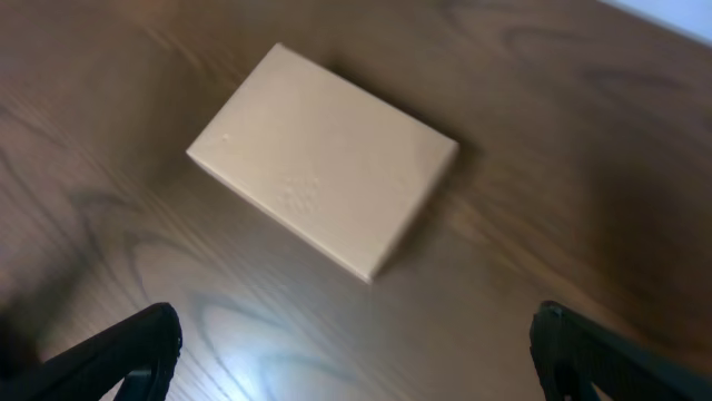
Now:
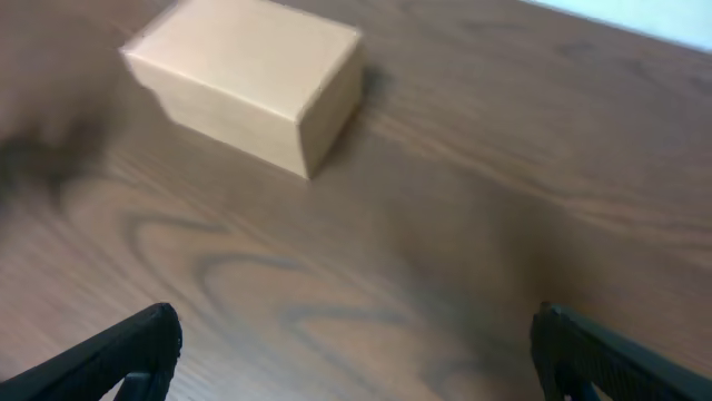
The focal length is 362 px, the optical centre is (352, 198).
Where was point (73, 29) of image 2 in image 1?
[138, 48]
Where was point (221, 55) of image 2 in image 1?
[290, 169]
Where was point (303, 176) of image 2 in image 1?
[367, 277]
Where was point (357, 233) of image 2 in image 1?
[417, 352]
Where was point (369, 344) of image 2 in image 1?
out of view
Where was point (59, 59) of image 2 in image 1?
[126, 90]
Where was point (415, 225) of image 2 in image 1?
[480, 353]
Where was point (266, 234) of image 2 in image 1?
[325, 338]
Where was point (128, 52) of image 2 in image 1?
[192, 153]
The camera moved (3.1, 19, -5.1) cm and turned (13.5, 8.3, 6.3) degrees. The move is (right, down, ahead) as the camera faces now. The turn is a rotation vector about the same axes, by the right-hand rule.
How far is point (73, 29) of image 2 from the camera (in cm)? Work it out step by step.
Same point in image 1: (138, 48)
Lens distortion: small
With the camera's turn undone = (138, 48) rotated by (-13.5, -8.3, -6.3) degrees = (65, 158)
Shift in y = 158 - 29 = 129 px
Pixels from centre = 158 - 198 = -40 px
Depth = (focal length · move down - pixels from centre · move ahead) / shift = (362 · 19 - (-40) · (-5.1)) / 129 = (6878 - 204) / 129 = 6674 / 129 = 51.7 cm
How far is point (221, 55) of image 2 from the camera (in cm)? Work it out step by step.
Same point in image 1: (290, 169)
Lens distortion: small
With the camera's turn undone = (290, 169) rotated by (-13.5, -8.3, -6.3) degrees = (235, 266)
Shift in y = 266 - 55 = 211 px
Pixels from centre = 266 - 198 = 68 px
Depth = (focal length · move down - pixels from centre · move ahead) / shift = (362 · 19 - 68 · (-5.1)) / 211 = (6878 - (-346.8)) / 211 = 7224.8 / 211 = 34.2 cm
